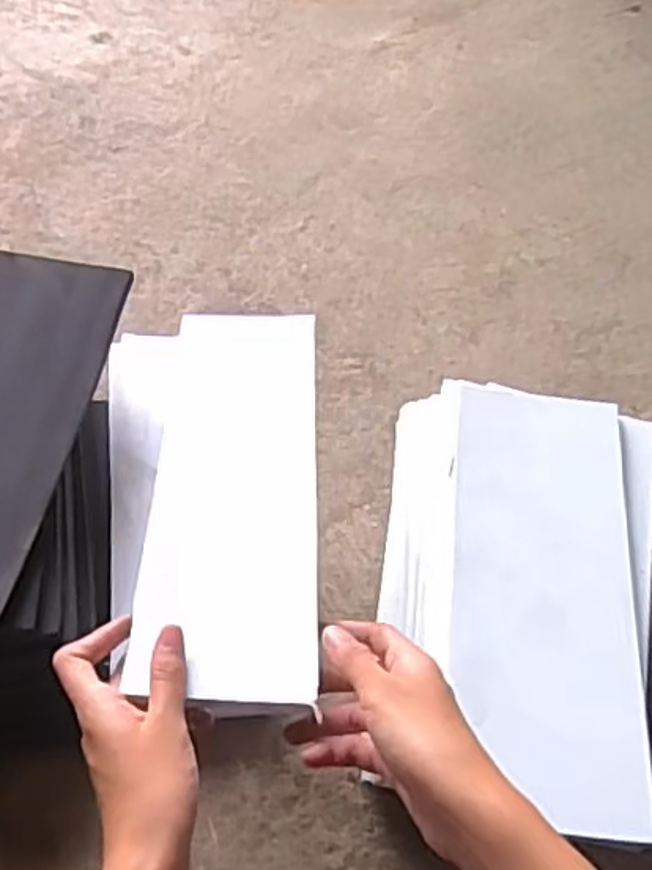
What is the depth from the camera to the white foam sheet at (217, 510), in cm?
53.1
